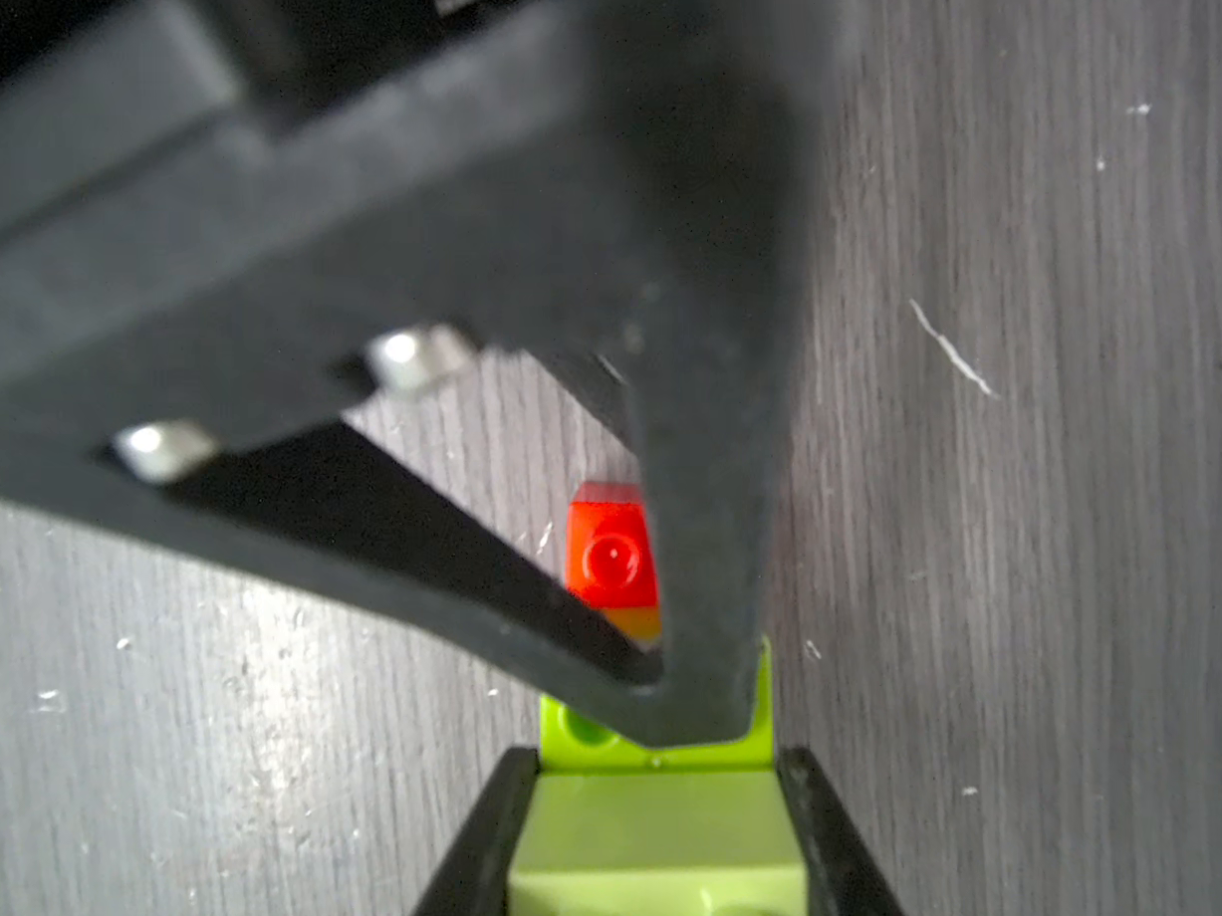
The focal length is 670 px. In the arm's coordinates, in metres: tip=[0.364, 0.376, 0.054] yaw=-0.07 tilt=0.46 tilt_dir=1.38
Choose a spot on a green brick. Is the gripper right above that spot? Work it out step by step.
Green brick: at (660, 885)
Spot straight below the gripper: (686, 780)
Gap right in the image ~ -0.004 m
Gap up in the image ~ 0.003 m
Image right, in the arm's axes = (cos(yaw), sin(yaw)) = (cos(-0.07), sin(-0.07)) = (0.998, -0.070)
Image up, in the arm's axes = (-sin(yaw), cos(yaw)) = (0.070, 0.998)
Move = gap right * image right + gap up * image up = -0.004 * (0.998, -0.070) + 0.003 * (0.070, 0.998) = (-0.004, 0.003) m
Goal = tip + move = (0.364, 0.376) + (-0.004, 0.003) = (0.360, 0.379) m
Distance to move = sqrt((-0.004)**2 + 0.003**2) = 0.005 m
Lined up (within 0.02 m)? 0.005 < 0.02, so yes
